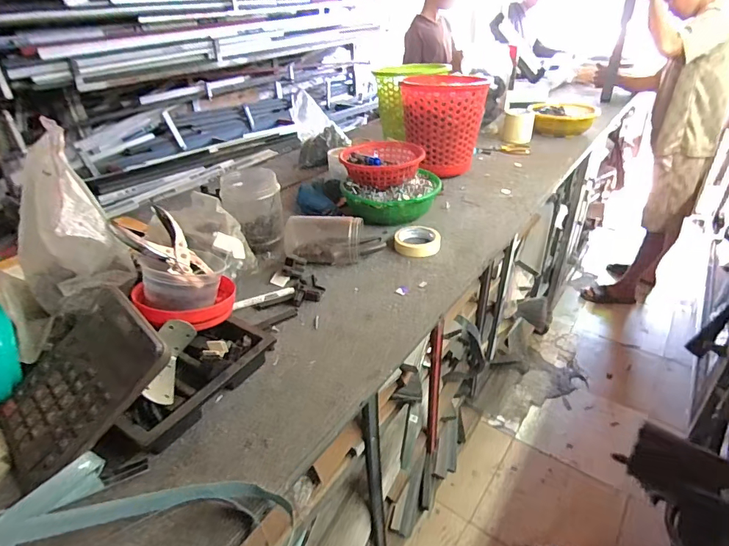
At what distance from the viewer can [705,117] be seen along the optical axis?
2091mm

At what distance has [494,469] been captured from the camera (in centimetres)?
171.8

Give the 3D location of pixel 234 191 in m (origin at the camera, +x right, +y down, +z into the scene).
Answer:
(-0.277, -0.175, 0.913)

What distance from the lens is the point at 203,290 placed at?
0.656m

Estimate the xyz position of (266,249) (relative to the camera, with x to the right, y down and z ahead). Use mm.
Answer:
(-216, -52, 939)

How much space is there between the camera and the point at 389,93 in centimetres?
142.1

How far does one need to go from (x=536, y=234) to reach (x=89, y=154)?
2.314 metres

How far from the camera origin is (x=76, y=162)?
7.397ft

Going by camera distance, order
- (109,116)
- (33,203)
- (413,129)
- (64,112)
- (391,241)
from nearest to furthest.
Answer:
(33,203) → (391,241) → (413,129) → (64,112) → (109,116)

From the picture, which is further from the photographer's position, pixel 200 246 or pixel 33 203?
pixel 200 246

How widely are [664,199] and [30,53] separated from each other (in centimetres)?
312.4

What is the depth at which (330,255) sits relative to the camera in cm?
85.8

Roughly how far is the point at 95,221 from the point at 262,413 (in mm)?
360

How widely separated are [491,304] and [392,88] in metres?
0.772

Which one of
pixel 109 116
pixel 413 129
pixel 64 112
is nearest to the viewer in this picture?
pixel 413 129

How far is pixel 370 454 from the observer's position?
0.807m

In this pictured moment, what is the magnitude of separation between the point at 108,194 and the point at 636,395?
2.644 metres

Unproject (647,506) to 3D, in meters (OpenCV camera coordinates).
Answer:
(1.040, 0.861, 1.571)

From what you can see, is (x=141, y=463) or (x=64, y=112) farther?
(x=64, y=112)

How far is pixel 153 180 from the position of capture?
2128mm

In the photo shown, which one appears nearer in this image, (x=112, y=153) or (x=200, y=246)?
(x=200, y=246)

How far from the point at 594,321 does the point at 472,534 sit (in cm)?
164.6

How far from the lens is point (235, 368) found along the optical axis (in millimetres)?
565
